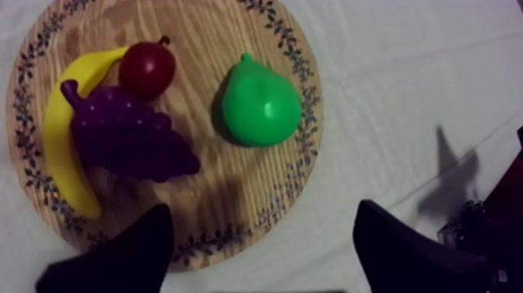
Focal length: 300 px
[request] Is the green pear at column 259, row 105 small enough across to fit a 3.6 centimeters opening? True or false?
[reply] False
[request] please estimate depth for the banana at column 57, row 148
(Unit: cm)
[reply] 20.6 centimeters
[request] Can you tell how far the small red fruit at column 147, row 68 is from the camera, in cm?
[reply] 22.7 centimeters
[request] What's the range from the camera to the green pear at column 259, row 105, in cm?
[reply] 24.1 centimeters
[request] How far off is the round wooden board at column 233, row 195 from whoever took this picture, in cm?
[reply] 29.2 centimeters
